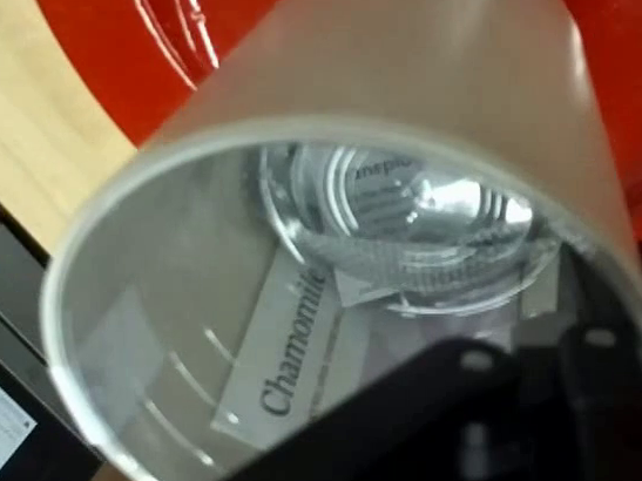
Query: What depth would a depth sensor at the camera report for the white cup at pixel 417,56 (inches)? No need to be exact. Answer in JSON.
Result: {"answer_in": 5}
Query: Which is nearer in depth, the packet at pixel 289,360 or the surface at 134,441? Answer in JSON.
Result: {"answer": "surface at 134,441"}
Query: Is the surface at 621,47 or the surface at 502,364 the nearer one? Answer in JSON.
Result: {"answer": "surface at 502,364"}
Query: How far apart are the surface at 127,96 and the white cup at pixel 417,56 in real space, point to point (inches)? No need to be exact. Answer in JSON.
Result: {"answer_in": 8}
Query: What is the distance between the camera and the surface at 576,4 (inches)? No need to be exact. Answer in JSON.
Result: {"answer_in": 9}
